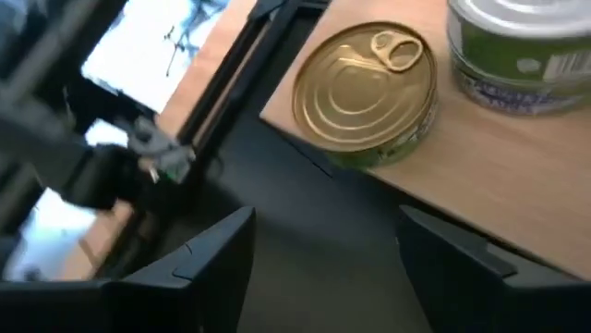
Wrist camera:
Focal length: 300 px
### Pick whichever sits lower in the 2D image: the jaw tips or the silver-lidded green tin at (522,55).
the jaw tips

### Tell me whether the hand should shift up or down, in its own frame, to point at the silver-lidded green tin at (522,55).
up

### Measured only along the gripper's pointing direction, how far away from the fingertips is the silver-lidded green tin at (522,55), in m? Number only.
0.031

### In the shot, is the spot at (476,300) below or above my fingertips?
below

